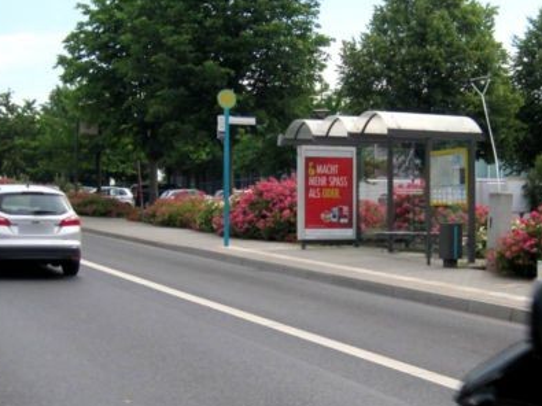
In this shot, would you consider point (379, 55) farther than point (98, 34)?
Yes

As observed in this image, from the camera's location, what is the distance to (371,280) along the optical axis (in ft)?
52.6

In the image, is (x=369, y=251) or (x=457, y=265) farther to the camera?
(x=369, y=251)

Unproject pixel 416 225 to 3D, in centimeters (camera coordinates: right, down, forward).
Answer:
(314, 49, 2175)

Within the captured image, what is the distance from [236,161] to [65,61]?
2563 centimetres

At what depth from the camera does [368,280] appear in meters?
16.1

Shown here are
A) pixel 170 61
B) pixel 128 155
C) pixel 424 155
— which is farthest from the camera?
pixel 128 155

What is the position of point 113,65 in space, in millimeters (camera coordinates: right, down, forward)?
(-5960, -5221, 39122)

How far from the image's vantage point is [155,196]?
4191 centimetres

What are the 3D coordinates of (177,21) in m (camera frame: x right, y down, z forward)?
(-3.17, -6.20, 35.13)

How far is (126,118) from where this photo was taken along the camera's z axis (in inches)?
1547

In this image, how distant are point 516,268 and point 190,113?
66.9 feet

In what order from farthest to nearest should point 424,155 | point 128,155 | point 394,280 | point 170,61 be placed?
point 128,155 → point 170,61 → point 424,155 → point 394,280

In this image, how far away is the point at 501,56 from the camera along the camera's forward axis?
54.1m

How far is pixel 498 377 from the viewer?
2.58 meters

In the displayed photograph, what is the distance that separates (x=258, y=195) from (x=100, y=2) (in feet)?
53.0

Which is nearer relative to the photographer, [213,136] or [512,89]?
[213,136]

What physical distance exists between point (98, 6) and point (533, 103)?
26.8m

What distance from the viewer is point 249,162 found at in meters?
62.8

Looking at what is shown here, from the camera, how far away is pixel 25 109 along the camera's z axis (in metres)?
65.7

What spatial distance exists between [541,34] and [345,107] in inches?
469

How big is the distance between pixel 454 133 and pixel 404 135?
99cm

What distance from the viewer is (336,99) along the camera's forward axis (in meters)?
56.3
